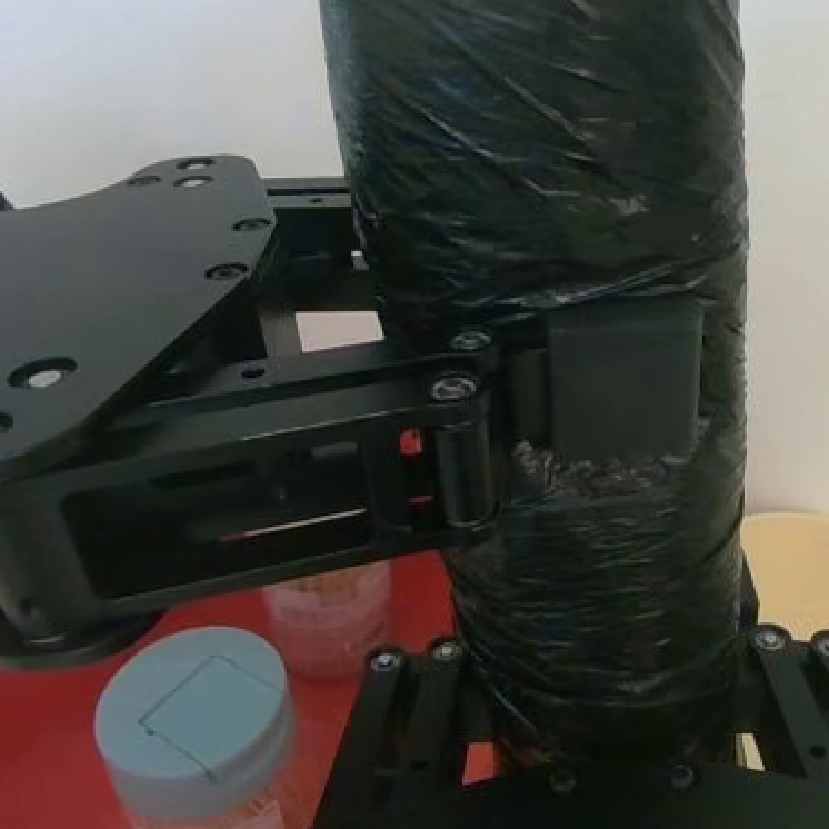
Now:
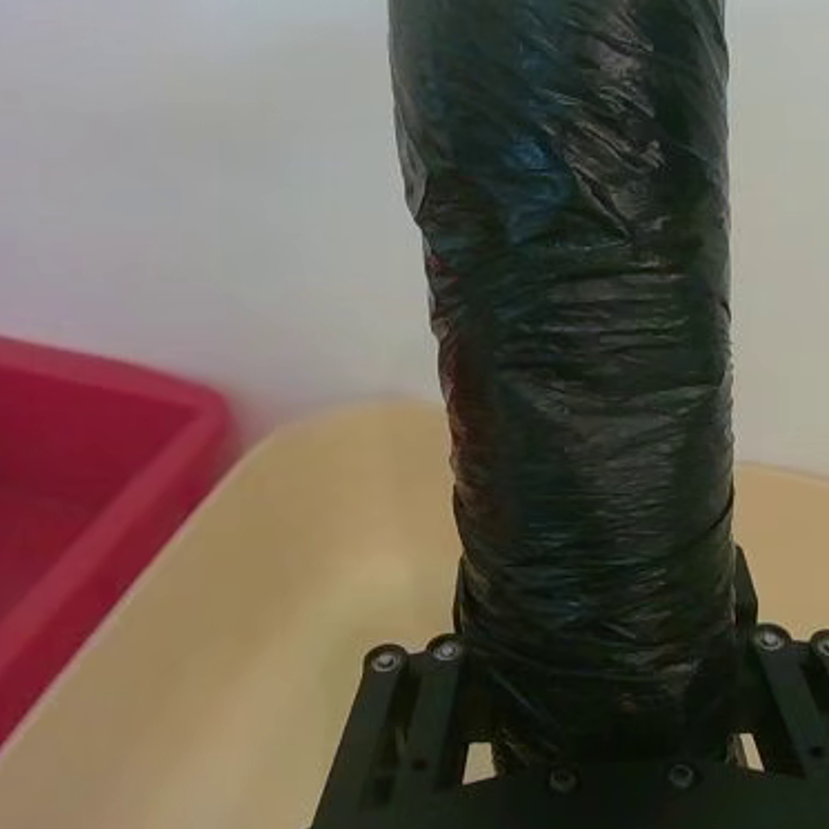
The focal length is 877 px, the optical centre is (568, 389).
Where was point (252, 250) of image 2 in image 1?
hidden
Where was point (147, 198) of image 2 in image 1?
hidden
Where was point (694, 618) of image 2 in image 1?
on the gripper
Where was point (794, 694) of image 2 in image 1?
on the gripper
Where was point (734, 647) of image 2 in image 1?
on the gripper
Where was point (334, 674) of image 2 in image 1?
hidden
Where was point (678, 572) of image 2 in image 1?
on the gripper
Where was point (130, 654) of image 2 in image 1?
hidden
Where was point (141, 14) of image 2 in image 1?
hidden
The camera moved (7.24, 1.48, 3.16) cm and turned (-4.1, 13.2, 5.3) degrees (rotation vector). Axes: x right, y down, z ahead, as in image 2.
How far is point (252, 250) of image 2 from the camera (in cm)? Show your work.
Match in image 1: hidden, so can't triangulate
Estimated depth ≈ 29.1 cm
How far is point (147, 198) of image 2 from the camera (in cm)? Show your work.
Match in image 1: hidden, so can't triangulate
Estimated depth ≈ 28.7 cm
